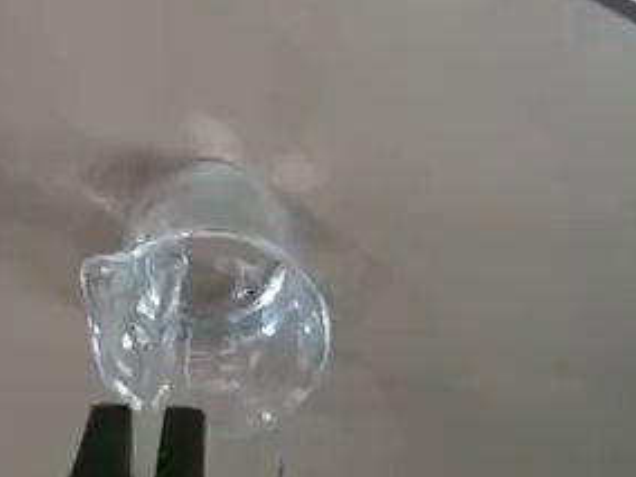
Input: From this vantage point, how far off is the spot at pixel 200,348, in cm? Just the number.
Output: 25.5
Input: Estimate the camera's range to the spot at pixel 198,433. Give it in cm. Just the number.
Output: 13.9
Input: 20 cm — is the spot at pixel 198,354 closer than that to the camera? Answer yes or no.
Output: No
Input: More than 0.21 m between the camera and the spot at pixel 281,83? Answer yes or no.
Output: Yes
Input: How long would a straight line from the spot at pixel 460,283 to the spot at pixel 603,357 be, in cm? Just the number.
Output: 5.7
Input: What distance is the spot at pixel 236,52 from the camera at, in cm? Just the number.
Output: 26.3
